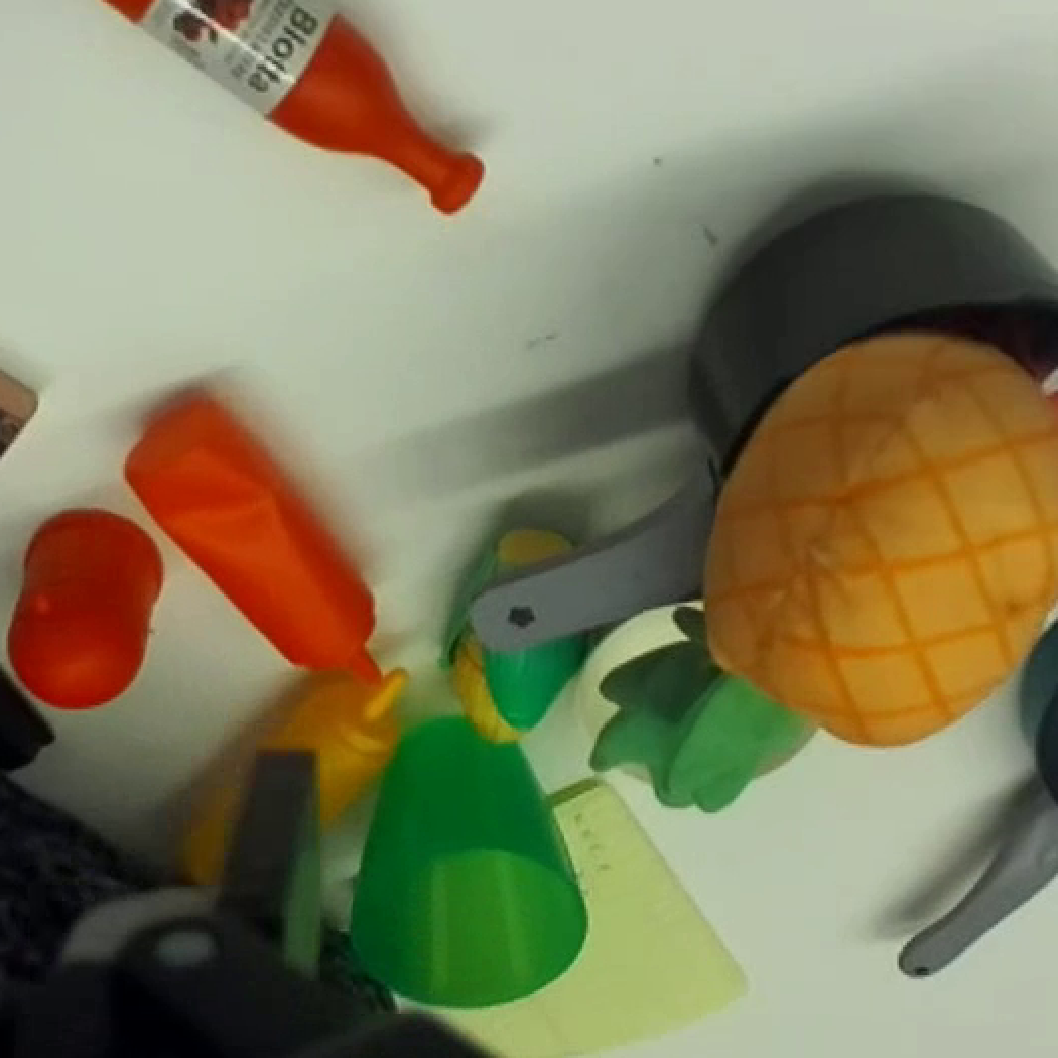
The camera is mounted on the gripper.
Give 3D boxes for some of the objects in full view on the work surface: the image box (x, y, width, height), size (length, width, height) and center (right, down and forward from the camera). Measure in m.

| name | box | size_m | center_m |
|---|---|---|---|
| red toy bottle | [125, 391, 258, 292] | [0.103, 0.035, 0.034] | [-0.079, 0.000, 0.460] |

